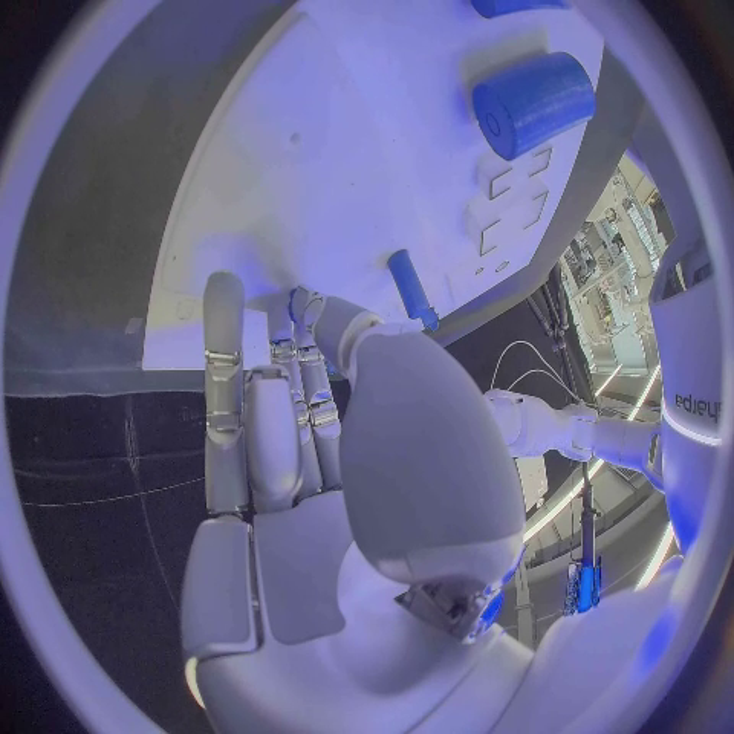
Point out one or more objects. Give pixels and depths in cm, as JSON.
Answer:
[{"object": "small blue peg", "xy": [410, 286], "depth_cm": 13.0}]

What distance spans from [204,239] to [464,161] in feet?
0.494

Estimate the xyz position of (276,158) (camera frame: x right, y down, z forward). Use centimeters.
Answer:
(-3.5, -7.0, 6.5)

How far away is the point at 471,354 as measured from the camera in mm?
725

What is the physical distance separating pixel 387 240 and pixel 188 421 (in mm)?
768

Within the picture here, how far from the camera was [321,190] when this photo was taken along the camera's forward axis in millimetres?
87

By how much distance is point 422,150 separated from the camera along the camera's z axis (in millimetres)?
82

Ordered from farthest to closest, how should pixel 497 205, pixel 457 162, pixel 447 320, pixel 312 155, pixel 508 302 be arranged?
pixel 508 302 > pixel 447 320 > pixel 497 205 > pixel 457 162 > pixel 312 155

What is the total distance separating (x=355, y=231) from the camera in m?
0.121

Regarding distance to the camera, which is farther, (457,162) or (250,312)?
(250,312)

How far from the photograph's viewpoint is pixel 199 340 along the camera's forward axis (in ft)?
0.479

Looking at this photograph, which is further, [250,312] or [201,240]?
[250,312]

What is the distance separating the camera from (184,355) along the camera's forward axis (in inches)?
5.98

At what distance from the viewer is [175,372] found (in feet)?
0.548

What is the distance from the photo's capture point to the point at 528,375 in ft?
2.134

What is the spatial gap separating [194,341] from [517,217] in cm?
28.4

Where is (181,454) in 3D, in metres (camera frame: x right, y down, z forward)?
(-0.606, 0.241, 0.519)

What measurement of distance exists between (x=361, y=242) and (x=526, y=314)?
820mm
